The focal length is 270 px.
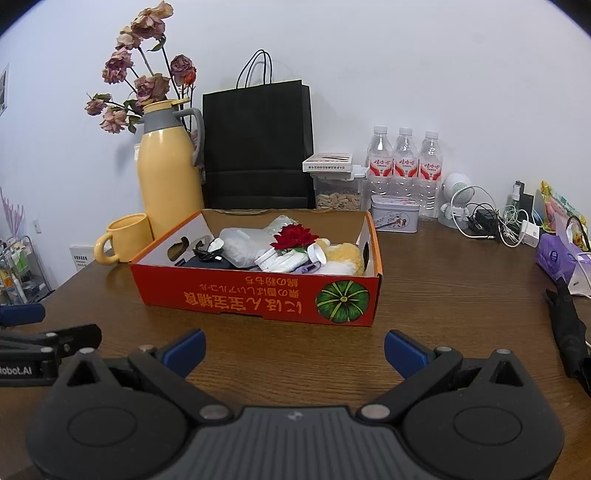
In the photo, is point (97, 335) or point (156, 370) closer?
point (156, 370)

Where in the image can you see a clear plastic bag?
(239, 243)

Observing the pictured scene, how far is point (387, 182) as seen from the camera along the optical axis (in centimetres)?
61.0

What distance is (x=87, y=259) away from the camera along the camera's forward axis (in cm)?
104.8

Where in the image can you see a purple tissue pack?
(553,258)

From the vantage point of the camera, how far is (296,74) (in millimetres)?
570

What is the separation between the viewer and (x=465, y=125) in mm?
533

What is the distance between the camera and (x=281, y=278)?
0.296 meters

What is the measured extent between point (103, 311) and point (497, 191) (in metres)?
0.935

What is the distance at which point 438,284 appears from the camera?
387 mm

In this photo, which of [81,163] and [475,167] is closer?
[475,167]

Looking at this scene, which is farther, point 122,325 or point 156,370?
point 122,325

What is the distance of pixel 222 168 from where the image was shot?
0.620m

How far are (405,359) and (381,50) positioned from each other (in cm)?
70.4

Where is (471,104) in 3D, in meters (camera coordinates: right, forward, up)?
(0.444, 0.500, 0.411)

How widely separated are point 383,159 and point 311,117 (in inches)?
7.99

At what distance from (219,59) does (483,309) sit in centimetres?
82.8

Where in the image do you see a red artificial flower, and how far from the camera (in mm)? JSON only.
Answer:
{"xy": [294, 236], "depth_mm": 353}

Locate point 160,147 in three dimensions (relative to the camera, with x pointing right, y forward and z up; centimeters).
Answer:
(-27.8, 47.4, 24.2)

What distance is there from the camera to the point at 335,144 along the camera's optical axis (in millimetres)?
643
